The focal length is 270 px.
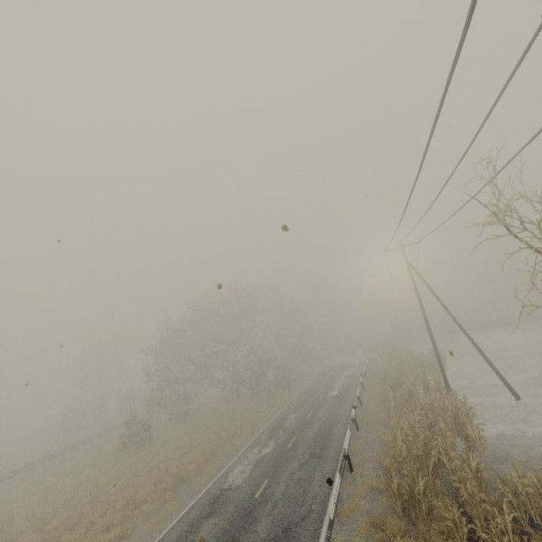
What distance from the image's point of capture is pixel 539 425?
47.8 feet

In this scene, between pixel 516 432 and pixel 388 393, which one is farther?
pixel 388 393

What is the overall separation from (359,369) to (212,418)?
20.4 meters

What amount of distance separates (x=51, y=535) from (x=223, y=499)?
9308 mm

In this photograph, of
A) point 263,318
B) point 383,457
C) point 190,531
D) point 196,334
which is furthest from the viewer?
point 263,318

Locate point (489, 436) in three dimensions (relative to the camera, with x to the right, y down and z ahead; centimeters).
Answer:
(1174, 888, 1454)

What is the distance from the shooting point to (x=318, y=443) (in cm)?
1720

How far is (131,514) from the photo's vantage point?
1428 centimetres

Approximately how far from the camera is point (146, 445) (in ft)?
82.0

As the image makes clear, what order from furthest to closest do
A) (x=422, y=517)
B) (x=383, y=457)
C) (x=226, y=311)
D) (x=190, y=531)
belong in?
(x=226, y=311)
(x=383, y=457)
(x=190, y=531)
(x=422, y=517)

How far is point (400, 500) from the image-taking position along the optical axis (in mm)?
10195

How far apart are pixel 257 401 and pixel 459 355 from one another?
2729 centimetres

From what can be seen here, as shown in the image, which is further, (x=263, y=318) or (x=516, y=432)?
(x=263, y=318)

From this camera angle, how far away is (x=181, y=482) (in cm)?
1677

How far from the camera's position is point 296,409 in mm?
25484

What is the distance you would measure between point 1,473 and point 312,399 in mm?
30719

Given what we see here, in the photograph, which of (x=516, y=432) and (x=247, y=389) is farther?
(x=247, y=389)
